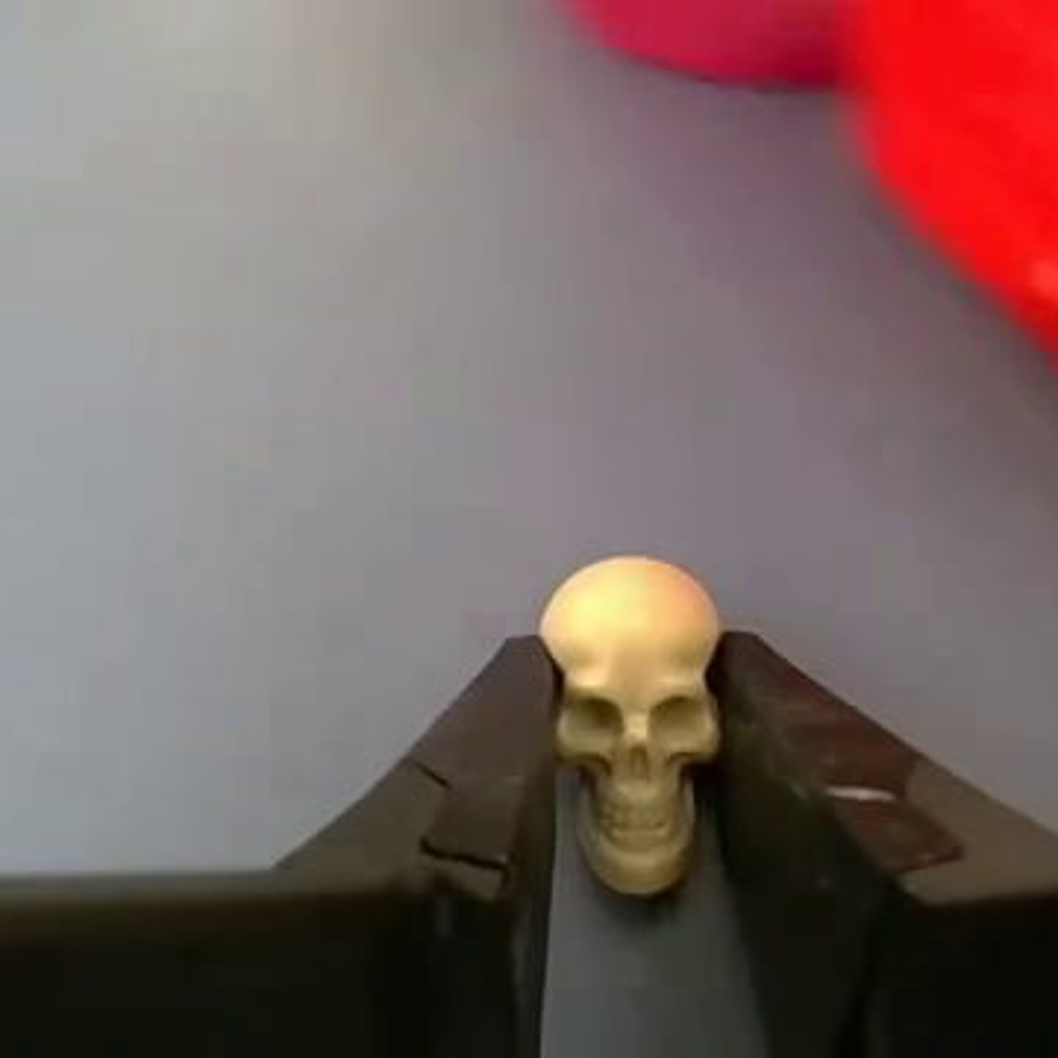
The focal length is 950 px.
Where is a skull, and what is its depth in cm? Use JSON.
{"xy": [627, 627], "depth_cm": 9.8}
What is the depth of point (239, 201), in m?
0.184
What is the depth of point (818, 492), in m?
0.130
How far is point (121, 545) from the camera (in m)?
0.143
